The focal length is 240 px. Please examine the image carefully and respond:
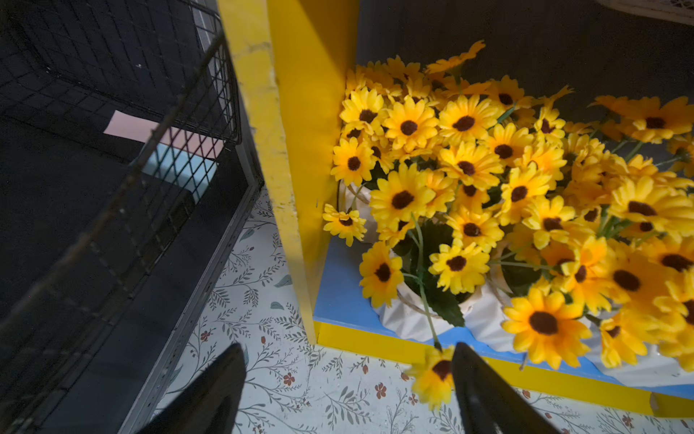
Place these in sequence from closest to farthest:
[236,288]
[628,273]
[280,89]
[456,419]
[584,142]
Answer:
[280,89], [628,273], [584,142], [456,419], [236,288]

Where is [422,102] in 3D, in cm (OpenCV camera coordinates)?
(5.5, -7.8, 17.9)

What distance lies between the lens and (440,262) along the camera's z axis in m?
0.164

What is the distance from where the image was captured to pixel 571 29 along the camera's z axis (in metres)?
0.309

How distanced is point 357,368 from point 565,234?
1.007ft

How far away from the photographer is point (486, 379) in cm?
7.4

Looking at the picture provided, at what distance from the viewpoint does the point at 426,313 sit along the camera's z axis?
197mm

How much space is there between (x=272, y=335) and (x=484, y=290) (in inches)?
11.78

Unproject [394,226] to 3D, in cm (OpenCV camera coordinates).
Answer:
(3.2, 0.6, 16.2)

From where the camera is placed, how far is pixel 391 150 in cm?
17.7

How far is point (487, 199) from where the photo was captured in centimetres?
16.2

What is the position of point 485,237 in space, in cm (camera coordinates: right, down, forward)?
(9.1, 1.3, 16.0)

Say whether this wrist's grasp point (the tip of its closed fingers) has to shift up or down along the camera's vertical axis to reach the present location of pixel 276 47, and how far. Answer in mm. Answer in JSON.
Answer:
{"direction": "up", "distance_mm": 101}

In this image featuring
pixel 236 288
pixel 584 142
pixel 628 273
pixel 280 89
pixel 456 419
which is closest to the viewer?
pixel 280 89

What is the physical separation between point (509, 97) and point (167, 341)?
1.751 feet

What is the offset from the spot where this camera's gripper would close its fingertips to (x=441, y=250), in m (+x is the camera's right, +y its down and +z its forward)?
(0.065, -0.029, 0.072)

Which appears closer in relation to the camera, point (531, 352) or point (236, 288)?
point (531, 352)

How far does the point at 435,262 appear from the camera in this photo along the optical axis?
0.165m

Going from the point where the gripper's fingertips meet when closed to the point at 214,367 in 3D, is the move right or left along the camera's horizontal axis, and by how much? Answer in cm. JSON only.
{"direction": "left", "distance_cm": 4.3}

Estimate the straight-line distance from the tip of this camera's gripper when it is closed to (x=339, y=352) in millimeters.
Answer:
298

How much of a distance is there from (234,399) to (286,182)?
0.267 ft

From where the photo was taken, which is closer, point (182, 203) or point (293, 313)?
point (182, 203)

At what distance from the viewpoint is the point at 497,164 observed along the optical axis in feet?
0.517

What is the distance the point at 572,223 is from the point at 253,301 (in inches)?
15.63

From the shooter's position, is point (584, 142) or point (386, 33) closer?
point (584, 142)

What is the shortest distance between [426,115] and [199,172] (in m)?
0.165

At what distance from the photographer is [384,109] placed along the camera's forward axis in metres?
0.184
